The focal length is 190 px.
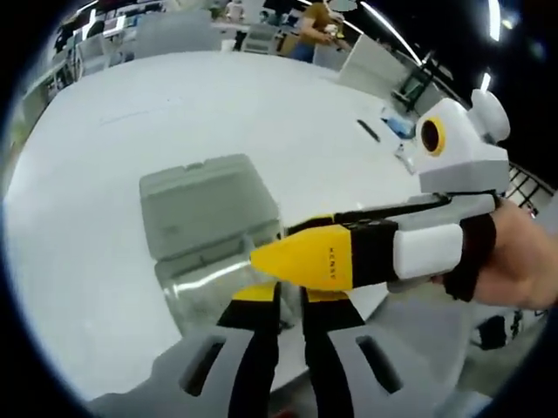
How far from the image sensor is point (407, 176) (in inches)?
21.19

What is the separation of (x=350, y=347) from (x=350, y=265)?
32mm

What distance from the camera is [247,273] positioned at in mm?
220

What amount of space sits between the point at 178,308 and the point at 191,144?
0.897 ft

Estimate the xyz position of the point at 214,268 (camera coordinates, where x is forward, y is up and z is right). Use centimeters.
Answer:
(20.8, -8.1, -9.0)

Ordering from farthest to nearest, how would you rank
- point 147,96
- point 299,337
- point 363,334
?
point 147,96 → point 299,337 → point 363,334

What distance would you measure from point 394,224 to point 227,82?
2.028 ft

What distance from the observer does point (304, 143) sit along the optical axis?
1.343 feet

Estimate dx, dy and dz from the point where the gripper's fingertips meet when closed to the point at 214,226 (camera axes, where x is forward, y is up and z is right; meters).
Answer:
(0.086, 0.022, -0.085)

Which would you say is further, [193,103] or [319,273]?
[193,103]

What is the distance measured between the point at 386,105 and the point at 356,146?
1.012m

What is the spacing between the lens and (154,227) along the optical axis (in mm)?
174

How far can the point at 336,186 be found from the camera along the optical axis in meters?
0.366

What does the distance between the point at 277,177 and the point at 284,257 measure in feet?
0.852

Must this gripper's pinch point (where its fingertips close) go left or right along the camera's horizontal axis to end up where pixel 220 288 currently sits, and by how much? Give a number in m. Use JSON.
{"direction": "left", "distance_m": 0.078}

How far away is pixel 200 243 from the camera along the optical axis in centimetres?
19.0

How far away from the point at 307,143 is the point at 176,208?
1.038ft

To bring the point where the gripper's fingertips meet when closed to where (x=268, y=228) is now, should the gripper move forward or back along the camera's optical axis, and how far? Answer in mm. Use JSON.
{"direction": "forward", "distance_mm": 98}

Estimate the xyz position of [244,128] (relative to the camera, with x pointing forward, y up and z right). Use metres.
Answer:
(0.368, 0.161, -0.090)

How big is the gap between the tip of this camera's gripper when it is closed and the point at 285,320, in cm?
7.9

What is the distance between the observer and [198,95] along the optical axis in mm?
391

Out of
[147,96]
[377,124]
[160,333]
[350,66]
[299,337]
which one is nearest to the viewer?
[160,333]

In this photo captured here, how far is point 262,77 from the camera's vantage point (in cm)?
57.8

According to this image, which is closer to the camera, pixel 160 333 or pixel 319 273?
pixel 319 273

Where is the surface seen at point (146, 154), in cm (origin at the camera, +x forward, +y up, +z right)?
(25.1, 8.7, -24.8)

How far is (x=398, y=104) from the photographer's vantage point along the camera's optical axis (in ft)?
4.879

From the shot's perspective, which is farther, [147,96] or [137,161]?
[147,96]
